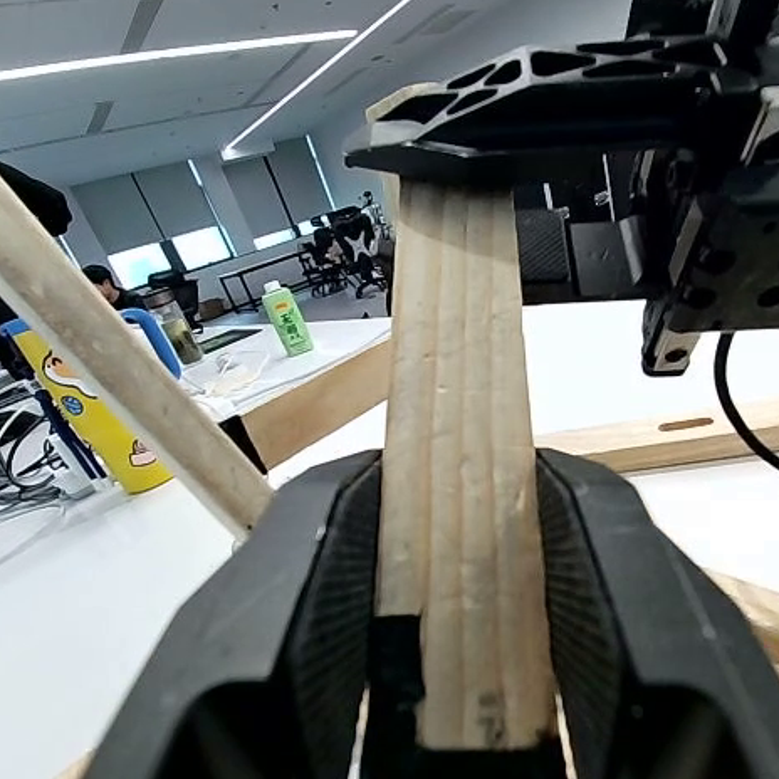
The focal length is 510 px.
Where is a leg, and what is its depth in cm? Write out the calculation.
Position in the image: (450, 410)
Edge pixels: (383, 470), (535, 459)
Size in the image = √((535 − 383)² + (470 − 459)²) = 152 px
True size ≈ 2.6 cm
Distance from the camera = focal length × true size / size in the image = 510 × 2.6 / 152 = 8.7 cm
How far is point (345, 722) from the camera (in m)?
0.07
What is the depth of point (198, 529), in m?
0.44
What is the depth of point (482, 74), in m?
0.12
